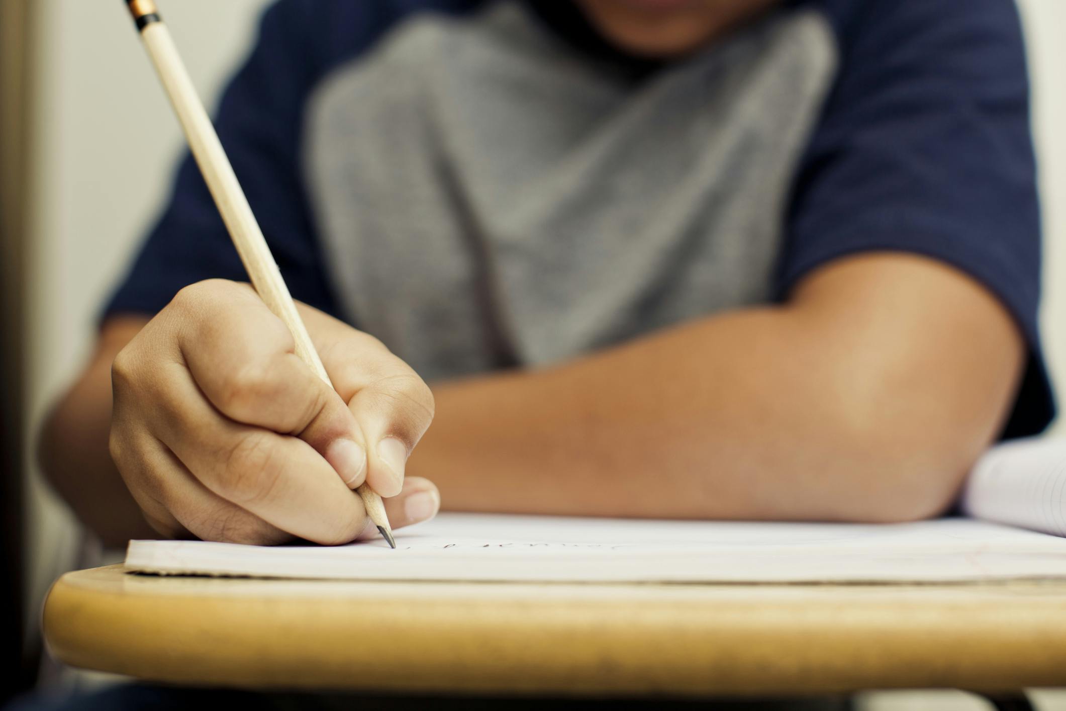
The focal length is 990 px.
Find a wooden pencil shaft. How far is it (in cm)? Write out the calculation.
Location: (234, 209)
Edge pixels: (150, 25), (388, 529)
Size in pixels = √((388 - 150)² + (529 - 25)²) = 557 px
Physical size ≈ 15.0 cm
Distance from the camera = focal length × physical size / size in pixels = 990 × 15.0 / 557 = 26.7 cm
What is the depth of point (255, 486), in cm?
24.5
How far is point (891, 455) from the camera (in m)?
0.375
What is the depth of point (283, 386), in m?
0.238
